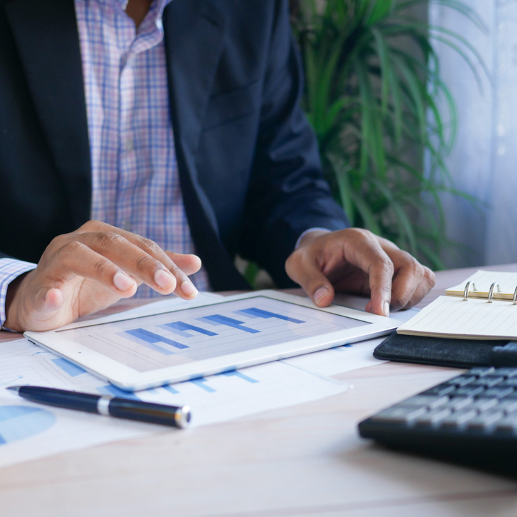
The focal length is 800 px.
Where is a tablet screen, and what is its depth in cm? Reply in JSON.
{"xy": [206, 331], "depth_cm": 64.6}
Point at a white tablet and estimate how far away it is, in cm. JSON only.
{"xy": [207, 338], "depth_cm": 62.7}
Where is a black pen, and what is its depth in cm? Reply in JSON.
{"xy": [107, 405], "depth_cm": 49.5}
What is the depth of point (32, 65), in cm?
90.6
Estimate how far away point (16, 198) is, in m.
0.93
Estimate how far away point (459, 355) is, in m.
0.57
